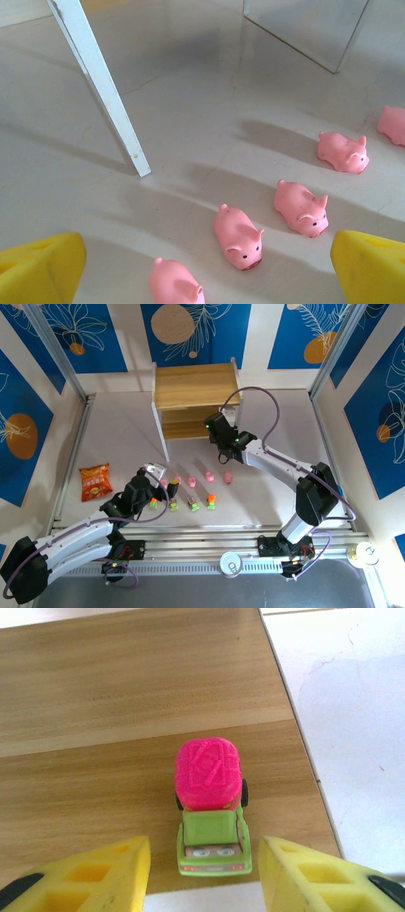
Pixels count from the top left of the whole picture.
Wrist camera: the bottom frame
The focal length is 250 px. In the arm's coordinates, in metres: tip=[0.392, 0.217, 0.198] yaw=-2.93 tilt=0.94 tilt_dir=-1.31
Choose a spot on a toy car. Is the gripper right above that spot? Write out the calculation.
Toy car: pixel (212, 811)
Spot straight below the gripper: (204, 849)
Offset right in the image ≈ 0.003 m
Offset up in the image ≈ 0.013 m
Image right, in the arm's axes = (cos(yaw), sin(yaw)) = (cos(-2.93), sin(-2.93)) = (-0.978, -0.210)
Image up, in the arm's axes = (-sin(yaw), cos(yaw)) = (0.210, -0.978)
Move = offset right * image right + offset up * image up = 0.003 * (-0.978, -0.210) + 0.013 * (0.210, -0.978) = (0.000, -0.013) m
Target = tip + move = (0.392, 0.217) + (0.000, -0.013) = (0.392, 0.204) m
Distance to move = sqrt(0.000^2 + (-0.013)^2) = 0.013 m
Lined up (within 0.02 m)? 0.013 < 0.02, so yes
